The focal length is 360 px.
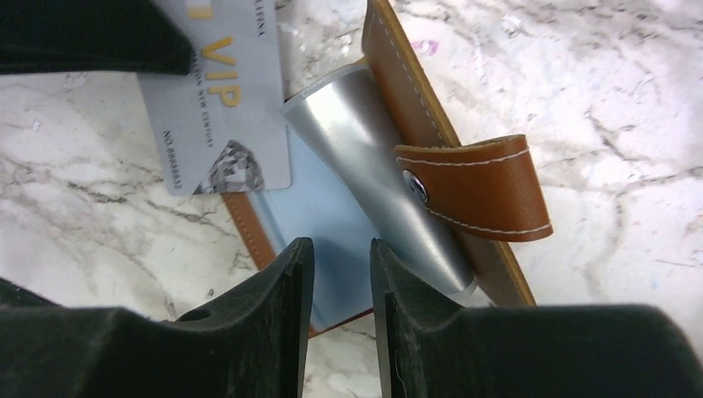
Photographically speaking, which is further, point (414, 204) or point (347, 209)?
point (347, 209)

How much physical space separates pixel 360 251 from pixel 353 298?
0.021m

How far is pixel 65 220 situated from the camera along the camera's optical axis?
17.9 cm

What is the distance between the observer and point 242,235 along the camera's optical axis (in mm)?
169

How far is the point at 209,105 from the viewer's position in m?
0.147

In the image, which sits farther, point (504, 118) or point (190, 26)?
point (504, 118)

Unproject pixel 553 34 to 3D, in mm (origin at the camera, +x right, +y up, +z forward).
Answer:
(81, 67, 144)

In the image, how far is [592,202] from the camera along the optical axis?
0.509 ft

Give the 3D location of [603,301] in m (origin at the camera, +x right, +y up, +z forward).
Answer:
(0.114, -0.046, 0.163)

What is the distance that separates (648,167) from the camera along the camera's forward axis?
0.150 m

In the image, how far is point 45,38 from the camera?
4.02 inches

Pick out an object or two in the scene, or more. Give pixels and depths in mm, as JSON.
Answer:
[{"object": "brown snap strap", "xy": [473, 186], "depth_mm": 98}]

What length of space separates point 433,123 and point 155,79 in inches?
4.29

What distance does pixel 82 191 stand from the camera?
0.175 metres

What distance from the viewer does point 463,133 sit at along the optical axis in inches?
6.07

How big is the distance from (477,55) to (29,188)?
0.729ft
